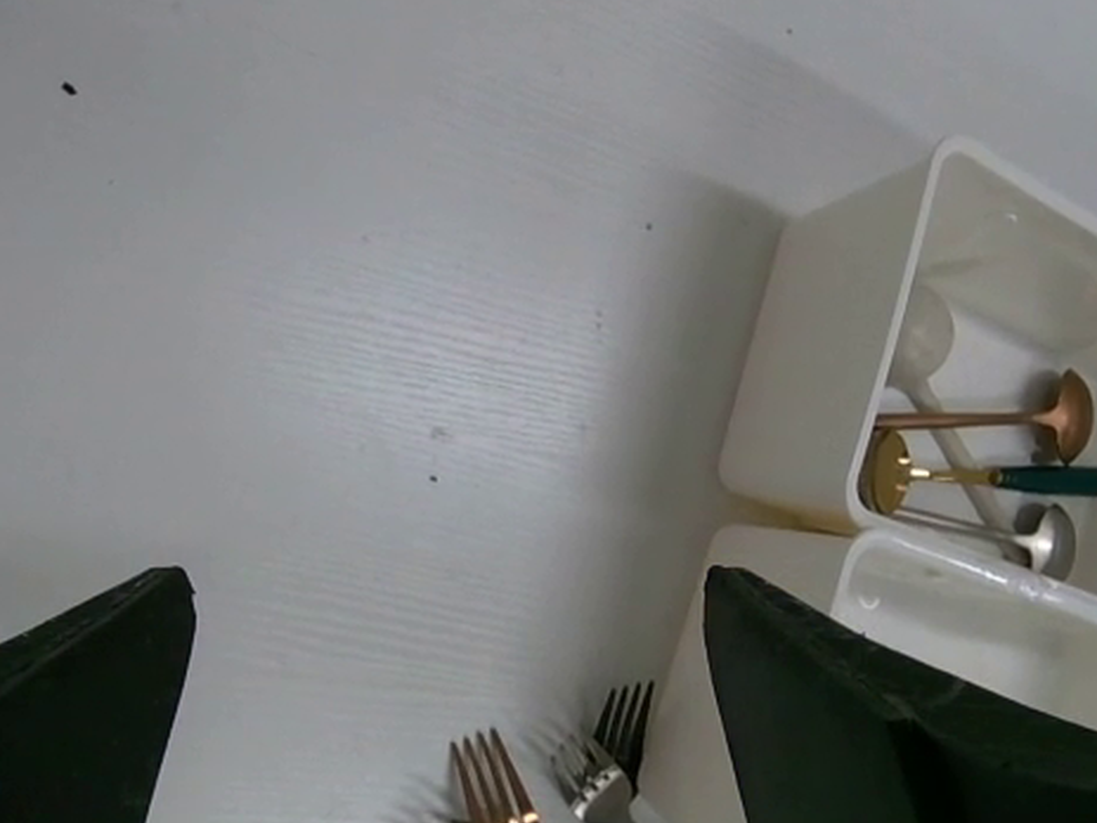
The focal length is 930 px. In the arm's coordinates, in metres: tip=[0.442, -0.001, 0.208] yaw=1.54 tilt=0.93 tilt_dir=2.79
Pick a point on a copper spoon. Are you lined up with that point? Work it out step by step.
Copper spoon: at (1067, 424)
Going straight down, the gripper lands at: (253, 522)
Offset right in the image ≈ 0.396 m
Offset up in the image ≈ 0.037 m
Image right, in the arm's axes = (cos(yaw), sin(yaw)) = (cos(1.54), sin(1.54)) = (0.031, 1.000)
Image up, in the arm's axes = (-sin(yaw), cos(yaw)) = (-1.000, 0.031)
Move = offset right × image right + offset up × image up = 0.396 × (0.031, 1.000) + 0.037 × (-1.000, 0.031) = (-0.025, 0.397) m
Goal = tip + move = (0.442, -0.001) + (-0.025, 0.397) = (0.417, 0.396) m
Length of the move = √((-0.025)² + 0.397²) = 0.398 m
Lined up (within 0.02 m)? 0.398 ≥ 0.02, so no
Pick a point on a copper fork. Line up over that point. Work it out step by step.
Copper fork: at (500, 809)
Going straight down, the gripper lands at: (253, 522)
Offset right in the image ≈ 0.094 m
Offset up in the image ≈ -0.116 m
Image right, in the arm's axes = (cos(yaw), sin(yaw)) = (cos(1.54), sin(1.54)) = (0.031, 1.000)
Image up, in the arm's axes = (-sin(yaw), cos(yaw)) = (-1.000, 0.031)
Move = offset right × image right + offset up × image up = 0.094 × (0.031, 1.000) + (-0.116) × (-1.000, 0.031) = (0.119, 0.090) m
Goal = tip + move = (0.442, -0.001) + (0.119, 0.090) = (0.561, 0.089) m
Length of the move = √(0.119² + 0.090²) = 0.149 m
Lined up before the move (within 0.02 m)? 0.149 ≥ 0.02, so no
